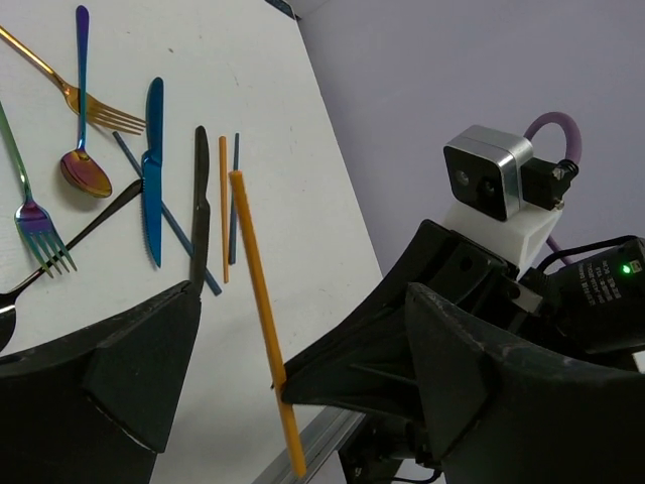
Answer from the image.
the spot at pixel (205, 121) depth value (mm):
481
the spot at pixel (402, 223) depth (from camera) (mm):
816
camera range to the spot at pixel (337, 279) (mm):
641
foreground pick, the spot at pixel (39, 325) vs the spot at pixel (200, 286):
spot at pixel (39, 325)
the spot at pixel (312, 169) depth (from camera) (mm):
678
camera-to-spot at pixel (30, 22) distance (mm):
331
